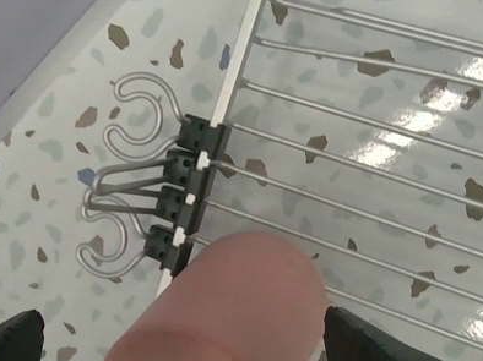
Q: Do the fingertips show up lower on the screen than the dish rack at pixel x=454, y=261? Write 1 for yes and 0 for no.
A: 1
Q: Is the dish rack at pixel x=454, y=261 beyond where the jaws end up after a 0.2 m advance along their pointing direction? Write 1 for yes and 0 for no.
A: 0
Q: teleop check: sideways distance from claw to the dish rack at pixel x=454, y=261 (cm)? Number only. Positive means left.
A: -16
